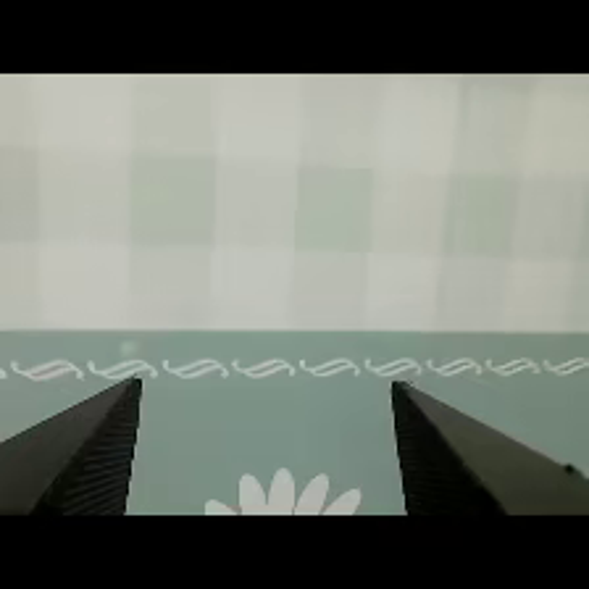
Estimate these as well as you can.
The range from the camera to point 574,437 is 14.2 in.
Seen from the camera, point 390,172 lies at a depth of 12.2 in.
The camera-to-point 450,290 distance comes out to 12.9 in.
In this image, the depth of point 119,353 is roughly 11.9 in.
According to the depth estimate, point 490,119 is 12.4 in from the camera.
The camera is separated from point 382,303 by 12.7 in.
